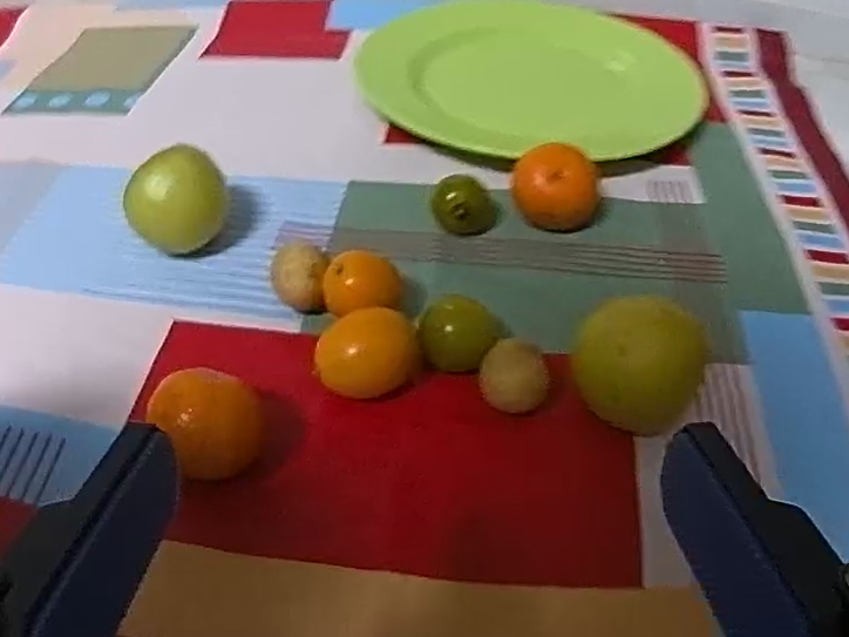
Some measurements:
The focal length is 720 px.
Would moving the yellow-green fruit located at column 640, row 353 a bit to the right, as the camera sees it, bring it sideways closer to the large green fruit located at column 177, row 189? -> no
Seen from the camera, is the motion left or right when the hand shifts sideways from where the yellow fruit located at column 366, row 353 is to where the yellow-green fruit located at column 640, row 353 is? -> right
